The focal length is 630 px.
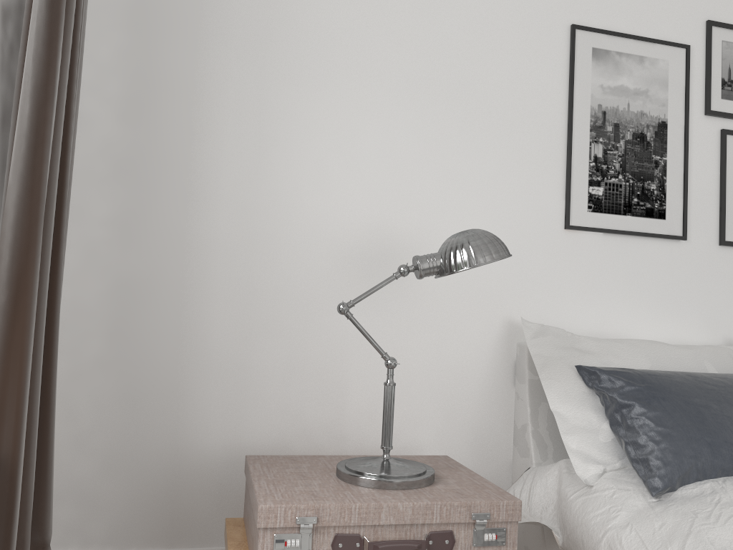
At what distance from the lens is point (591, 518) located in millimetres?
1738

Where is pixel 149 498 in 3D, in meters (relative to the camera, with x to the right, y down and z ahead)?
(-0.70, 0.72, 2.03)

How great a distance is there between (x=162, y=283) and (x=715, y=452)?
1728 millimetres

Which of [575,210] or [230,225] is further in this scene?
[575,210]

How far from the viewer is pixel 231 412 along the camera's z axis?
211cm

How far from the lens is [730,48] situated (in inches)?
105

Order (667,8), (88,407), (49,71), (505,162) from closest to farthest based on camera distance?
(49,71) → (88,407) → (505,162) → (667,8)

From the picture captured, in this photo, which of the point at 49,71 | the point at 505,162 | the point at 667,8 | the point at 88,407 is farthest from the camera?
the point at 667,8

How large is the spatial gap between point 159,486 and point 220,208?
0.92 metres

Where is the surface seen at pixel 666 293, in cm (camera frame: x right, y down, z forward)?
(120, 8, 254)

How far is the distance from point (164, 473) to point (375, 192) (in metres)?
1.18

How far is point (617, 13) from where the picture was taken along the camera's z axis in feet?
8.38

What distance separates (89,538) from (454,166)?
1.75 meters

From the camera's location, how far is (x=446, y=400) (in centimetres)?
229

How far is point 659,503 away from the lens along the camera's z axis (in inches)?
66.2

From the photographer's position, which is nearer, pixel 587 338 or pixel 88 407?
pixel 88 407

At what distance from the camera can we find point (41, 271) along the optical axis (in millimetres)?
1439

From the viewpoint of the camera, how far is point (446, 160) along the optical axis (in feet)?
7.68

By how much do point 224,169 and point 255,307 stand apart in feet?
1.57

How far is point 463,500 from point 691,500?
62 centimetres

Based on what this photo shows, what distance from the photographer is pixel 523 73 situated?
2.44 meters

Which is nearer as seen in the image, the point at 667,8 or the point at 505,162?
the point at 505,162

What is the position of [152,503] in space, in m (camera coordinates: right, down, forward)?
(-0.68, 0.73, 2.03)
